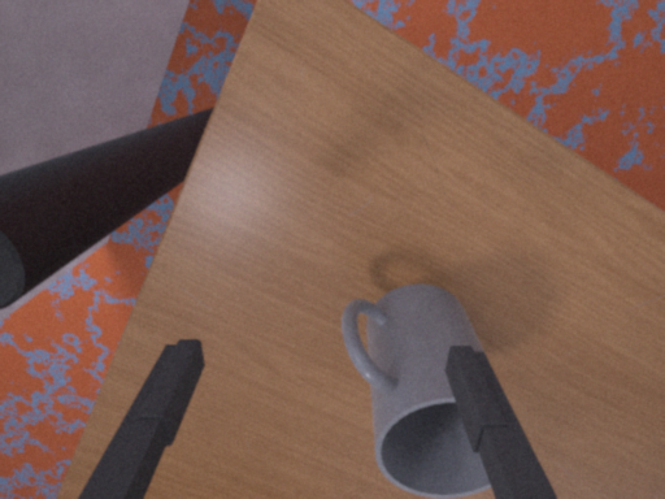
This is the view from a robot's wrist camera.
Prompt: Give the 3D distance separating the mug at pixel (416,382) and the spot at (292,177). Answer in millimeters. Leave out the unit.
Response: 150

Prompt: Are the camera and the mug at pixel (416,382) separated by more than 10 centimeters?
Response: Yep.

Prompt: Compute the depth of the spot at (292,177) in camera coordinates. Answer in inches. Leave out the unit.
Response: 10.3

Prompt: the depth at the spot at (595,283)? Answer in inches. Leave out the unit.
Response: 11.4

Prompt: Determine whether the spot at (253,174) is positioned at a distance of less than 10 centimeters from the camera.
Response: Nope.

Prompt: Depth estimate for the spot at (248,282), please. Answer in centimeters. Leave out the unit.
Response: 29.9

